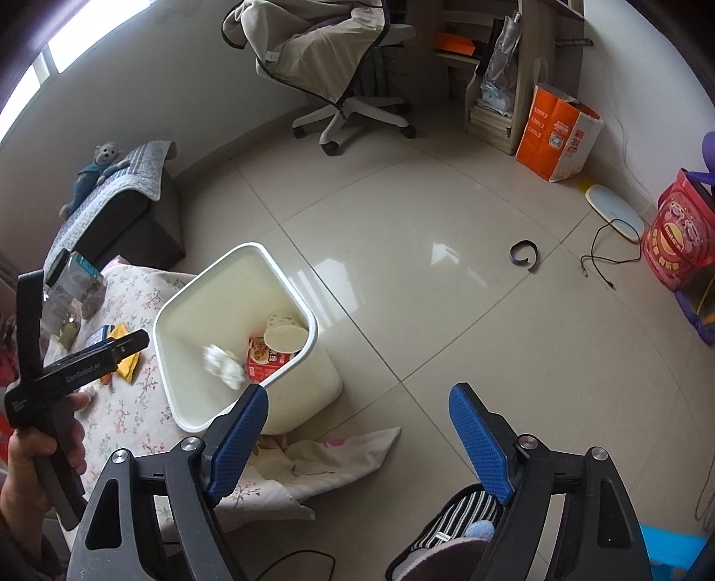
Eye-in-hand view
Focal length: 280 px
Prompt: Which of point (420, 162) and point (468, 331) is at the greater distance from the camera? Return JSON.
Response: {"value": "point (420, 162)"}

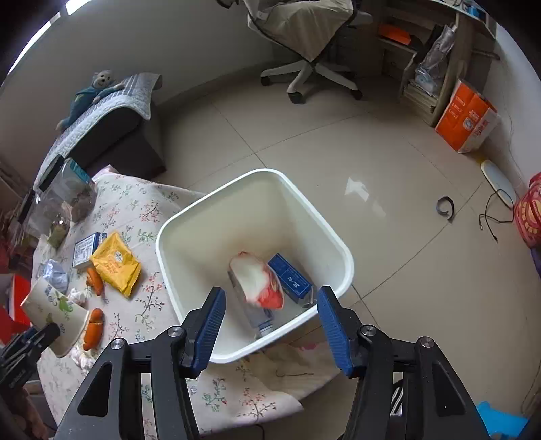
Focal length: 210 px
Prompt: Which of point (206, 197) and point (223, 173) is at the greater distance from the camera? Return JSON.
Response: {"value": "point (223, 173)"}

